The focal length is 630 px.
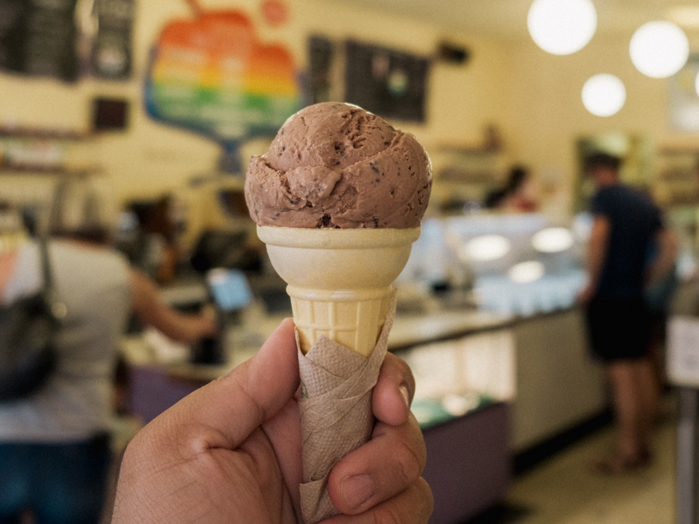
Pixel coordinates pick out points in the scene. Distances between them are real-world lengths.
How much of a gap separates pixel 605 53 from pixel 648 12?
3.92 feet

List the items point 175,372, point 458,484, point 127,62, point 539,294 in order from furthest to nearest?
1. point 127,62
2. point 539,294
3. point 175,372
4. point 458,484

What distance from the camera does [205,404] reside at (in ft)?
2.56

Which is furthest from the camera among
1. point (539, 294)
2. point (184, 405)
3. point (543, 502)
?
point (539, 294)

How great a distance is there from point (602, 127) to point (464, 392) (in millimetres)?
7281

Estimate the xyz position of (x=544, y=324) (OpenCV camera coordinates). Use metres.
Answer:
(1.36, 0.43, 4.44)

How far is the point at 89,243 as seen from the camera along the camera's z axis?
7.86ft

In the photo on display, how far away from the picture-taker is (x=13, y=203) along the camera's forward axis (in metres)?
5.15

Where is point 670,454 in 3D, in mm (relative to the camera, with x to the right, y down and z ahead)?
(2302, 1382, 4563)

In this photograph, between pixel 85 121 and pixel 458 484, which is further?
pixel 85 121

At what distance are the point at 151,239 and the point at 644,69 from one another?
4117mm

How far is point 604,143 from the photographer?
9315 mm

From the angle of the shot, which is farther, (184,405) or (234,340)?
(234,340)

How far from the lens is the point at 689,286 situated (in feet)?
20.6

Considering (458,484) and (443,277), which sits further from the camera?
(443,277)

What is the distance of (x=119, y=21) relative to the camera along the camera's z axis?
5.65m

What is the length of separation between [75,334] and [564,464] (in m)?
3.45

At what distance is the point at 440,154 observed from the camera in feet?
29.4

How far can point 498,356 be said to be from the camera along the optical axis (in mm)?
3975

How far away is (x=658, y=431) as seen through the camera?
5088 mm

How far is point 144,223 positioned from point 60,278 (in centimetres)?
351

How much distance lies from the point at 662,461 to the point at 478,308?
1.73 meters

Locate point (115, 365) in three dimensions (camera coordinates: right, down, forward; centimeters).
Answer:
(-125, 55, 337)
